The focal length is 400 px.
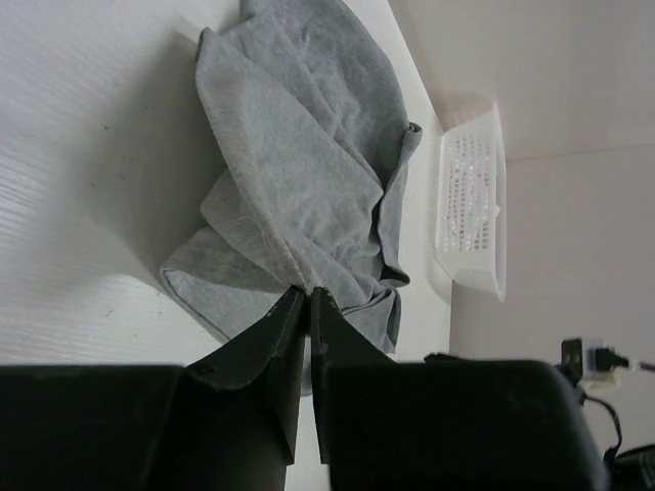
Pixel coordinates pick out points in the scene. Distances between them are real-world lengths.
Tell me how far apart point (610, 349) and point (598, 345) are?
0.01m

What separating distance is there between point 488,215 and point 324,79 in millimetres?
452

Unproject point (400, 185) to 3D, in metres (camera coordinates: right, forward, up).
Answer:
(0.093, 0.459, 0.076)

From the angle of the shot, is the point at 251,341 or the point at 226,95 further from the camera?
the point at 226,95

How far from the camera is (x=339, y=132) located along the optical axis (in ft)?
1.26

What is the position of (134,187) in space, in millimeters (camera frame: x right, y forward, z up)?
(-97, 208, 33)

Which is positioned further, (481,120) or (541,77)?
(481,120)

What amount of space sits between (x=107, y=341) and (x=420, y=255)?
1.742 ft

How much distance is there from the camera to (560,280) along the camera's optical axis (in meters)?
0.82

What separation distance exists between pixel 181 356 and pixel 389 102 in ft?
1.00

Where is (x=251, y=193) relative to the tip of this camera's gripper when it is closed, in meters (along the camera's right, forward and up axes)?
(-0.028, 0.044, 0.044)

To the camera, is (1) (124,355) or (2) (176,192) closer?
(1) (124,355)

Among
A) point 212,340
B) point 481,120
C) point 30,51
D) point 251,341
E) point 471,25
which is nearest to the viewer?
point 251,341

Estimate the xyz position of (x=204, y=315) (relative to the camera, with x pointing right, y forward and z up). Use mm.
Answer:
(-70, 241, -39)

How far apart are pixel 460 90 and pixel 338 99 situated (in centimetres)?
46.2

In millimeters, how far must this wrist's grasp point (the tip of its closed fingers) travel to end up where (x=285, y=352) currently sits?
55

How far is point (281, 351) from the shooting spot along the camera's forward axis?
8.9 centimetres

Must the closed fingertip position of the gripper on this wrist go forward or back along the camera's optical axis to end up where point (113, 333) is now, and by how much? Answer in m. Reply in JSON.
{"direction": "forward", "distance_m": 0.047}

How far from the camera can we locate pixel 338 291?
386 millimetres

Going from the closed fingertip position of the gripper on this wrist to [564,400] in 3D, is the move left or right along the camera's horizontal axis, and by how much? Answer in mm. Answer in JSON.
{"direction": "right", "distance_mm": 24}

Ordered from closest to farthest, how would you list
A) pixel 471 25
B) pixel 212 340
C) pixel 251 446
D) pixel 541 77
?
pixel 251 446 → pixel 212 340 → pixel 471 25 → pixel 541 77

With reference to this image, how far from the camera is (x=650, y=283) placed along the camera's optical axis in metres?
0.74

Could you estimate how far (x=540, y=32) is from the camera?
59.1cm

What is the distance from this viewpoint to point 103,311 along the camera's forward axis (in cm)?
19.2

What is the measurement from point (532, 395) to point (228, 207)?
179 mm

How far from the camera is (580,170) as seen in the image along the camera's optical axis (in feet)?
2.82

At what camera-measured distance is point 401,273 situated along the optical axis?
483mm
